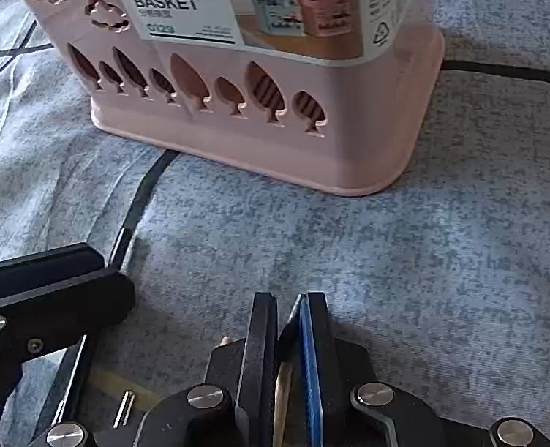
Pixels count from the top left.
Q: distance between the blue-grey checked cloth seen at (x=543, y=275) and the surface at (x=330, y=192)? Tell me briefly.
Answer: I get 7.4 cm.
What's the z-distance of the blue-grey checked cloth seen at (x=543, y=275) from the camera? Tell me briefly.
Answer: The blue-grey checked cloth seen at (x=543, y=275) sits about 11.6 cm away.
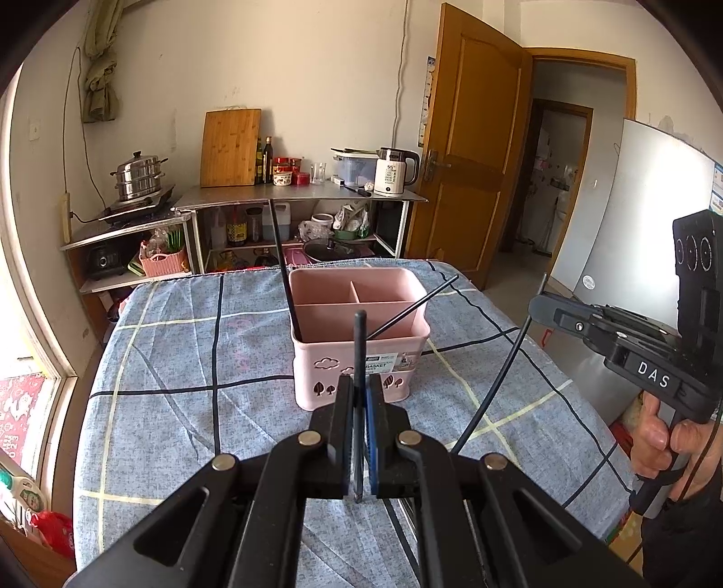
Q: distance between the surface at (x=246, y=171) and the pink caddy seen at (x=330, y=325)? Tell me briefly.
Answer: I get 133.8 cm.
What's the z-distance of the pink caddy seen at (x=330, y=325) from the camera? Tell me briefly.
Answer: The pink caddy seen at (x=330, y=325) sits about 30.8 cm away.
